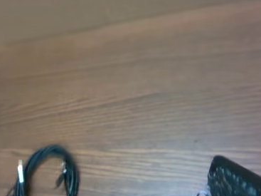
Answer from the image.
What's the sideways correction so the jaws line up with the silvery plug at (20, 167), in centimetres? Answer in JSON. Use signs: + is left.
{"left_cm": 15.6}
by how far is the silvery plug at (20, 167) above or below the gripper axis in the wrist cam image
In centimetres, please. Answer in JSON. Count up as positive.
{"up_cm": -27.7}
How much more forward travel do the fingers need to be level with the silvery plug at (20, 167), in centimetres? Answer in JSON.
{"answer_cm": 27.4}
